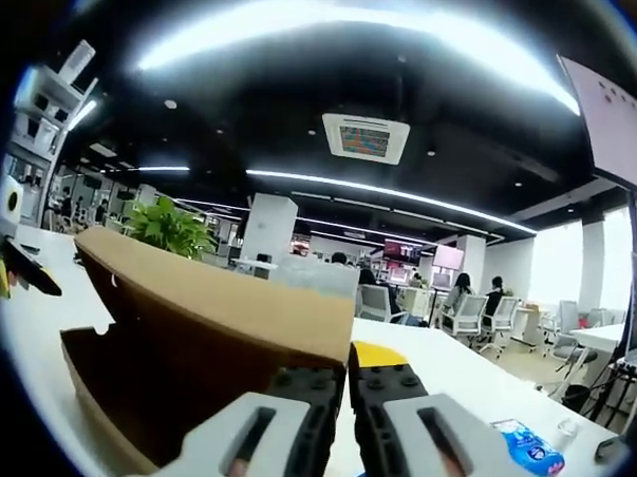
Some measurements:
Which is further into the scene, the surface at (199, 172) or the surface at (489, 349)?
surface at (199, 172)

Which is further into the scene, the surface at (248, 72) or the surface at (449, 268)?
surface at (449, 268)

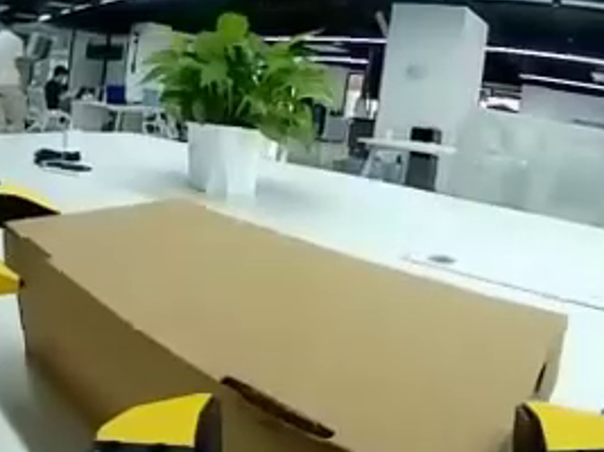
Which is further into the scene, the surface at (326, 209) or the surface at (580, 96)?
surface at (580, 96)

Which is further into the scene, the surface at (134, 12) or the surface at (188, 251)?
surface at (134, 12)

